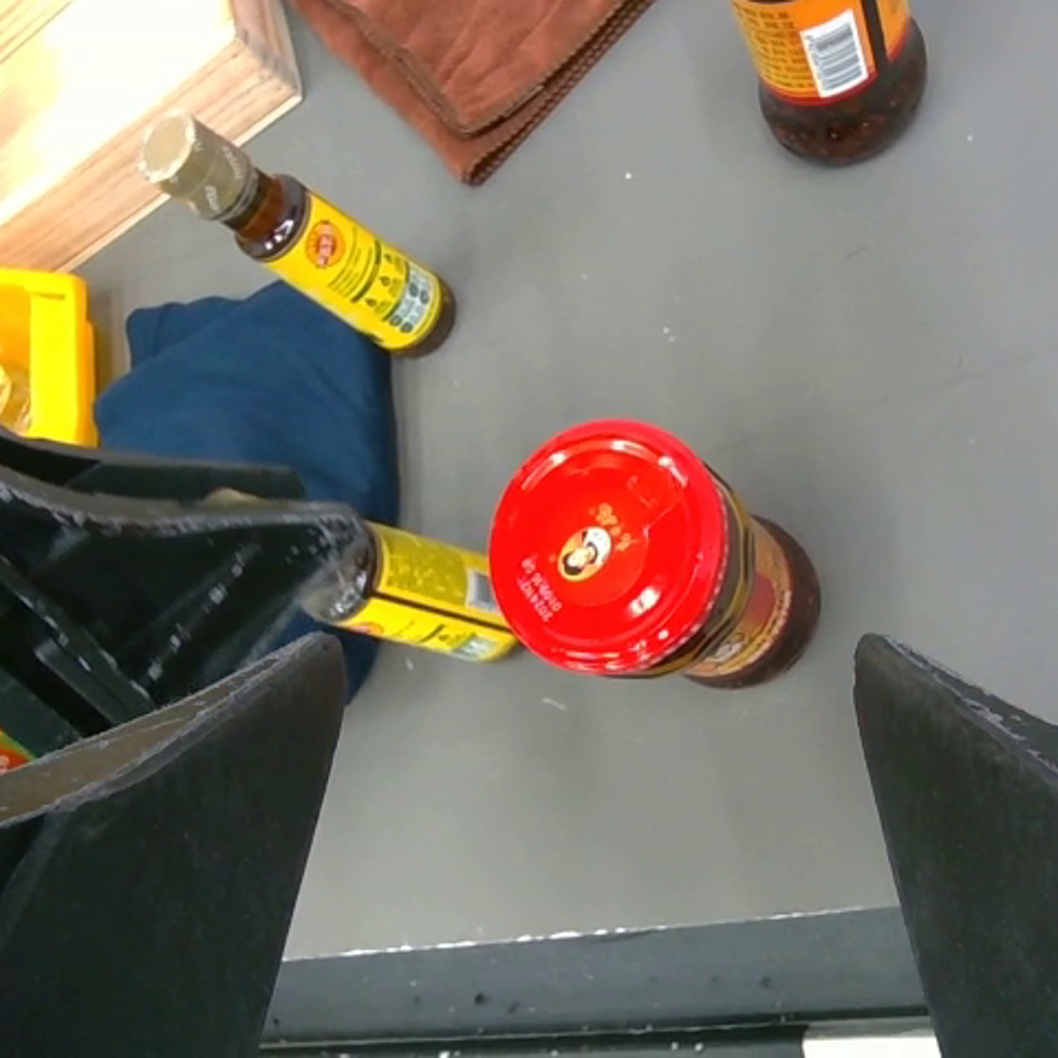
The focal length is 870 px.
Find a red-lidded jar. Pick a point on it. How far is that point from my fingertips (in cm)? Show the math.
Where the fingertips would meet: pixel (597, 653), depth ≈ 14.9 cm
Red-lidded jar: pixel (635, 567), depth ≈ 21.3 cm
Ahead = object depth - fingertip depth = 21.3 - 14.9 = 6.4 cm
Right of the fingertips ≈ 0.8 cm
Down from the fingertips ≈ -1.2 cm
Total distance = sqrt(ahead^2 + right^2 + down^2) = sqrt(6.4^2 + 0.8^2 + (-1.2)^2) = 6.6 cm
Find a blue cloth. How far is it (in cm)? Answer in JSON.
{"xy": [258, 380], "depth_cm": 43.8}
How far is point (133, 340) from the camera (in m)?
0.485
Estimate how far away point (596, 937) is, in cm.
34.4
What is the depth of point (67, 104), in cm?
60.8
